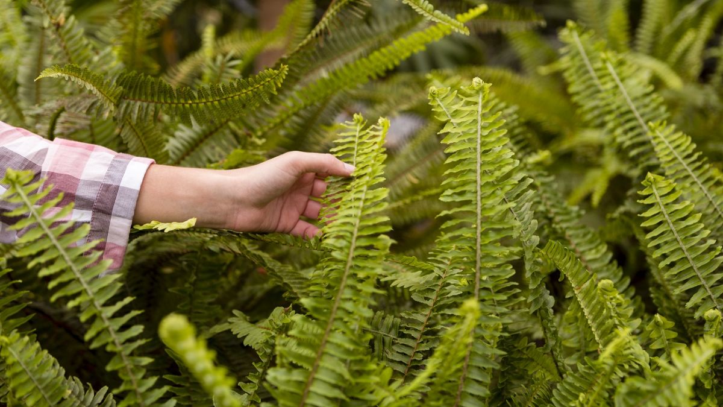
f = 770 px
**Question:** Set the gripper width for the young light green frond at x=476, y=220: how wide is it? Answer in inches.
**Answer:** Approx. 2.7 inches

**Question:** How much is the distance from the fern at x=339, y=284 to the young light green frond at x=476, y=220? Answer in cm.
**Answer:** Approx. 15.2 centimetres

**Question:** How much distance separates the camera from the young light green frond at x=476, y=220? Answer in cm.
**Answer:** Approx. 75.6 centimetres

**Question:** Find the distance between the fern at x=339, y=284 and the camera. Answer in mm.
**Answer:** Approx. 708 millimetres

